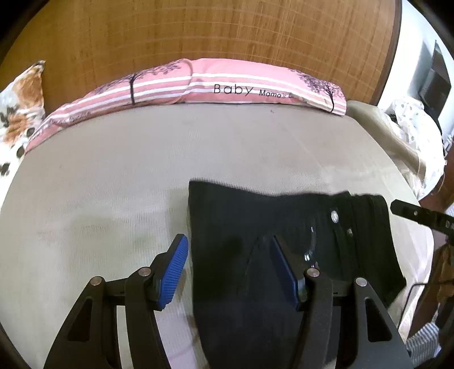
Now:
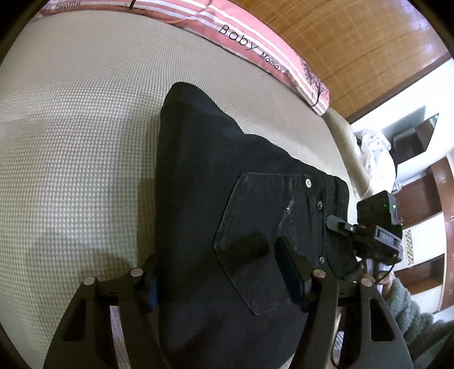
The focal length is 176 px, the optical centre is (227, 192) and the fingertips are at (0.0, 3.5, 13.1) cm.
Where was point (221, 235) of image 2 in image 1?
[243, 286]
